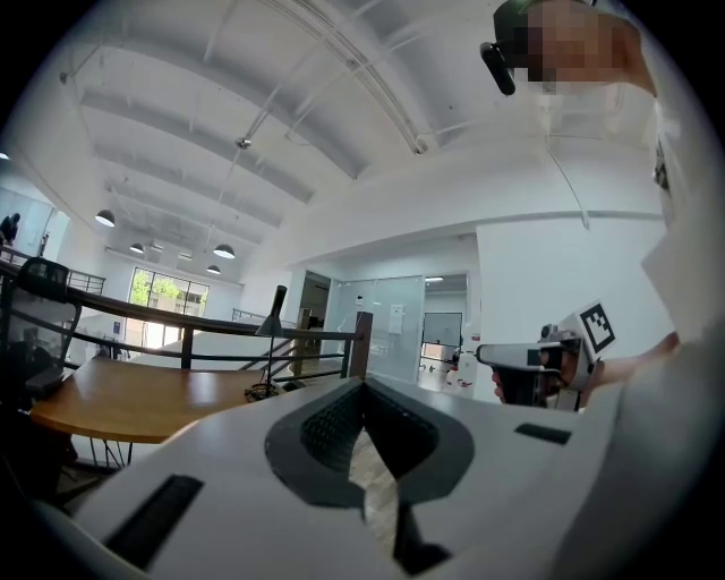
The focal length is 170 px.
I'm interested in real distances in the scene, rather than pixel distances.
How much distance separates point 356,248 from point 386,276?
204.2cm

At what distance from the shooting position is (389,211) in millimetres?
2105

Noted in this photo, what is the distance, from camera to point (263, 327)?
721mm

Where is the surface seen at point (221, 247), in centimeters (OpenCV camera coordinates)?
(-340.2, -107.3, 341.2)

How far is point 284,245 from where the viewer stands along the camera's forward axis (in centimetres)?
403.2

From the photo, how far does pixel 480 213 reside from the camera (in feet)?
4.49

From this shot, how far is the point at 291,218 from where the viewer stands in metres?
4.22

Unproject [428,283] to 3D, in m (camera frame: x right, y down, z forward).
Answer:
(2.291, -0.264, 5.598)

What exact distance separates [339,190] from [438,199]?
2.08 metres

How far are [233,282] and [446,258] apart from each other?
7.88 metres

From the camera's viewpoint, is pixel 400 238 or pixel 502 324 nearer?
pixel 502 324

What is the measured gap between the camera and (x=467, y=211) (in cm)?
145.9

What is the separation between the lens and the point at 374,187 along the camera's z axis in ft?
7.93

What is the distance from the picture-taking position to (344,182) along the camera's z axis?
3002 mm

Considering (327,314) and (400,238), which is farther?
(327,314)

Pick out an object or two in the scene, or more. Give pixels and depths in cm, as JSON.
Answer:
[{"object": "small dark shade", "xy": [275, 308], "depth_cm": 73.0}]

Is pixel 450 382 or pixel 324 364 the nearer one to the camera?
pixel 450 382

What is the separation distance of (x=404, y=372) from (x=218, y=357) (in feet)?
11.63
